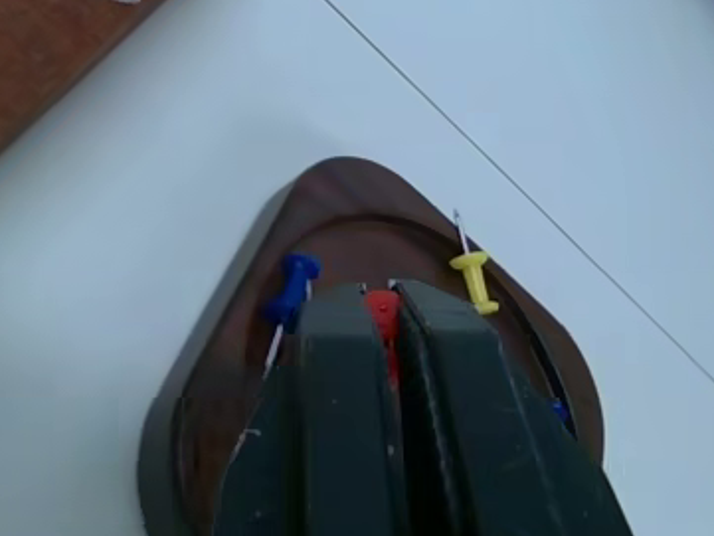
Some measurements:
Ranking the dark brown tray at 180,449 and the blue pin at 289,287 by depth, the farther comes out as the blue pin.
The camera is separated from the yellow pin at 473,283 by 16.8 cm.
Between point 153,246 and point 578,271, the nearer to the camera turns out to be point 153,246.
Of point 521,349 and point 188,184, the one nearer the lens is point 188,184.
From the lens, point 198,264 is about 13.3 cm away.
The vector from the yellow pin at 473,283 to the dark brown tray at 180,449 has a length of 8.0 cm.
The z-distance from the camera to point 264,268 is 13.3 cm.
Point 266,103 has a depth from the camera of 16.1 cm.
